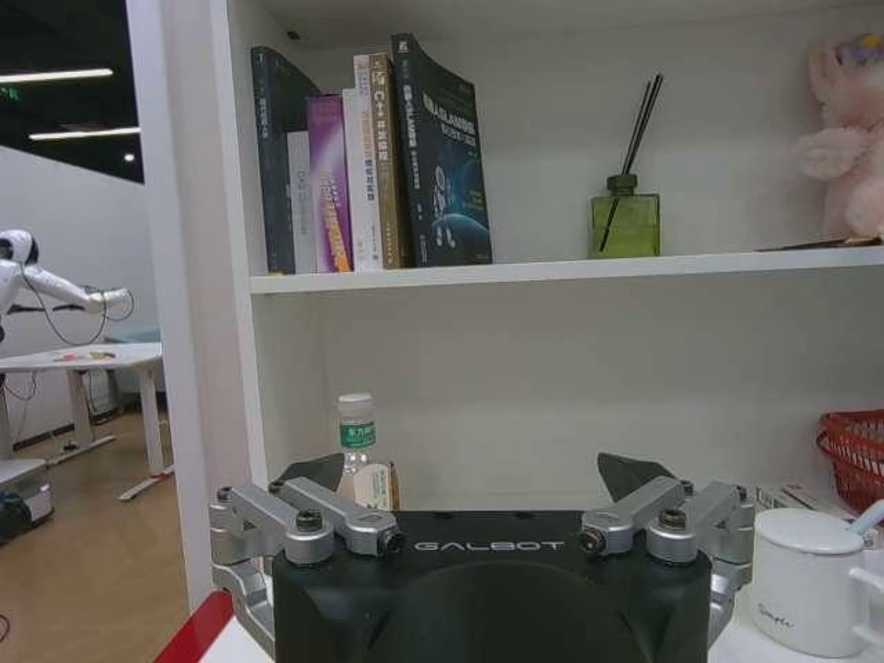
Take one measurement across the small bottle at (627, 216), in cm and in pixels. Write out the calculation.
Real span ≈ 8.9 cm
Edges: (593, 216), (659, 216)
Span in the image = 659 − 593 = 66 px
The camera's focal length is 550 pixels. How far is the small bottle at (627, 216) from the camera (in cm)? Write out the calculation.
Depth = focal length × real span / span in the image = 550 × 8.9 / 66 = 74.2 cm
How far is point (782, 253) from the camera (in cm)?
53.3
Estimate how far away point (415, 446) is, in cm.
84.4
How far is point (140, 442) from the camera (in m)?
3.951
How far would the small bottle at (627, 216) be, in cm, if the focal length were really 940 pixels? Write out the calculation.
Depth = focal length × real span / span in the image = 940 × 8.9 / 66 = 126.8 cm
